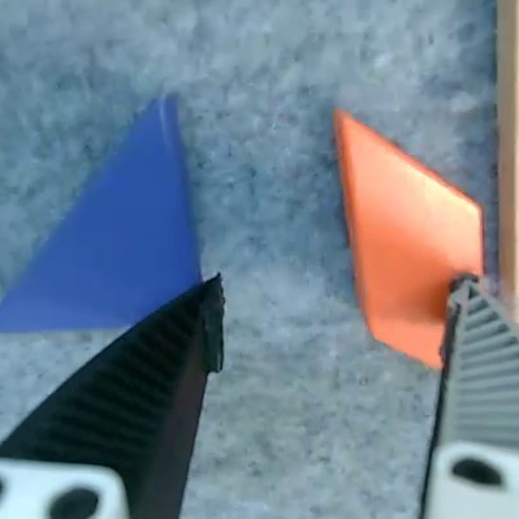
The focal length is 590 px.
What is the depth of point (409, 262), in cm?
11.5
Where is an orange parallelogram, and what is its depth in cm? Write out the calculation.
Location: (412, 226)
Endpoints: (352, 244), (481, 226)
Size in the image = sqrt((481 - 352)^2 + (244 - 226)^2) = 130 px
Actual size: about 2.4 cm
Distance = focal length * actual size / size in the image = 590 * 2.4 / 130 = 10.9 cm
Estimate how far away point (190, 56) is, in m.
0.10
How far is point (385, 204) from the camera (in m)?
0.11
